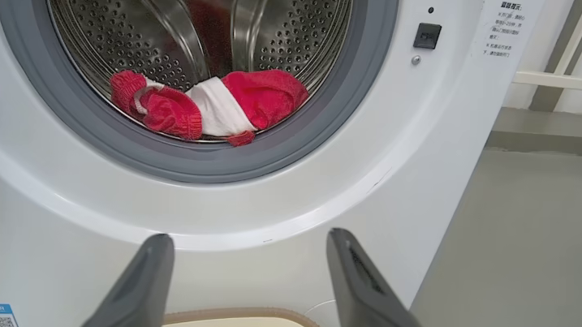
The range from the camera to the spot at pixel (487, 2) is 34.9 cm.
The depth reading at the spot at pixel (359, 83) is 38.6 cm.
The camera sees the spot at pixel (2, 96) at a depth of 32.5 cm.
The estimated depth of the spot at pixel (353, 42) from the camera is 37.9 cm.
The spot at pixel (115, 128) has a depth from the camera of 36.9 cm.
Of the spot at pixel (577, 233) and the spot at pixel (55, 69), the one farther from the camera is the spot at pixel (577, 233).
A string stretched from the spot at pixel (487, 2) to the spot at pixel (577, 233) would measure 86.3 cm.
